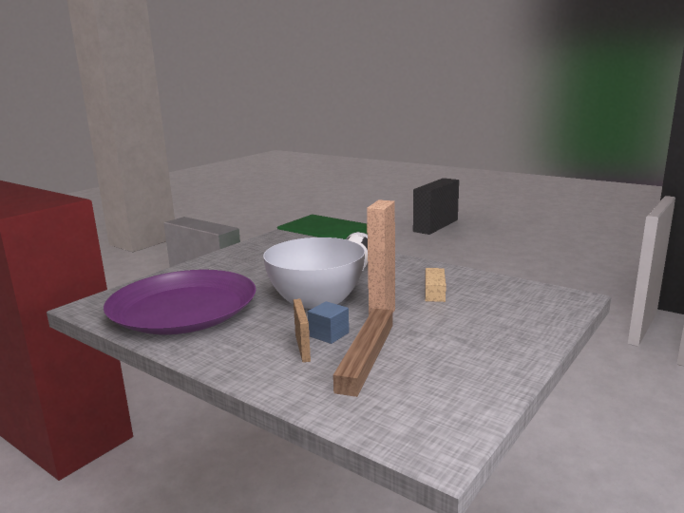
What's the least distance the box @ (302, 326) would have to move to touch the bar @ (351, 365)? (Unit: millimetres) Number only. 52
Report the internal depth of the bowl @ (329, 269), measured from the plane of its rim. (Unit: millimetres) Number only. 75
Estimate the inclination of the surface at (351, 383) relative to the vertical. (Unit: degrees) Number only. 0
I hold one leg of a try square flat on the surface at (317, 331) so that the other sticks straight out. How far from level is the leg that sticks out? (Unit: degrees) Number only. 0
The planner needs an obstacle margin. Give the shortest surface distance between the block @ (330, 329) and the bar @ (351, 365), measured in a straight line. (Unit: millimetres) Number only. 26
